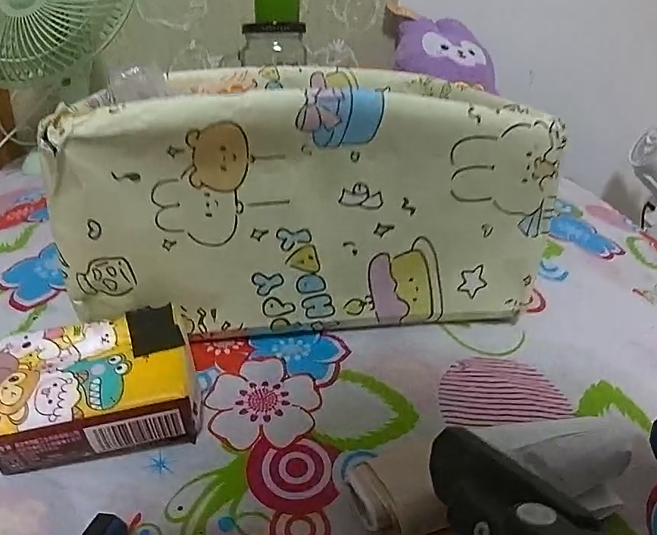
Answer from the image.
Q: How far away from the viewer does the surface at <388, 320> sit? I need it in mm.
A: 194
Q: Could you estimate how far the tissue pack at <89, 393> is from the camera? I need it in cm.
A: 12.2
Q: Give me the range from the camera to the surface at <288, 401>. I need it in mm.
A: 157
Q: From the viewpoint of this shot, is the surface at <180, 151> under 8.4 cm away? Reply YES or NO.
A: NO
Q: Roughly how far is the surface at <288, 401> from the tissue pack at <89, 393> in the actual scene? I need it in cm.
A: 6.8
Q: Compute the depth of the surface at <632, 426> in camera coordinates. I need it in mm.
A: 153
